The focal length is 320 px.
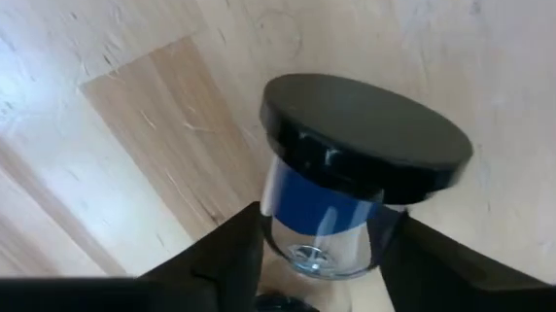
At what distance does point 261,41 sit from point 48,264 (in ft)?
0.418

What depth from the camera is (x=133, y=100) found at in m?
0.095

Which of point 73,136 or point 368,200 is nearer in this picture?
point 368,200

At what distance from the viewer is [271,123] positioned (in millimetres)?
72

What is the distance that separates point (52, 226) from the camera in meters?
0.121

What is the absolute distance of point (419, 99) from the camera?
0.297 feet

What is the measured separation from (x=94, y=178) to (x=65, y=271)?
55 millimetres

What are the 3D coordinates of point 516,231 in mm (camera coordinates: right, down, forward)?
(89, 28, 113)

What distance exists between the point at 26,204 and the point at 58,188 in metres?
0.016

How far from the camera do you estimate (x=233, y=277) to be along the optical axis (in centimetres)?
6.8

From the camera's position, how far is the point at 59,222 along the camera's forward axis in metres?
0.120

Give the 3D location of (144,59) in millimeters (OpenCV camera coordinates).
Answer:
(-37, -27, 89)

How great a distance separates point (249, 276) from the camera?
82 millimetres

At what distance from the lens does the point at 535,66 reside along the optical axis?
84 millimetres

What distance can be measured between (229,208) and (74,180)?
0.054 metres

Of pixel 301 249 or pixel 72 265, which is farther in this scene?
pixel 72 265

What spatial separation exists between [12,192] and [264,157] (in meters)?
0.092

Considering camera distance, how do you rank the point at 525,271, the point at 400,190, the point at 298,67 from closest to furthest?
the point at 400,190 < the point at 298,67 < the point at 525,271

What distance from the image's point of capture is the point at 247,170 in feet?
0.345

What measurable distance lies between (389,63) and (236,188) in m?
0.062

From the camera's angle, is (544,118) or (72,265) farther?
(72,265)

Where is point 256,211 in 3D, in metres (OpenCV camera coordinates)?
(-0.007, 0.017, 0.097)

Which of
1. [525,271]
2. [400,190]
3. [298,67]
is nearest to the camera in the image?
[400,190]
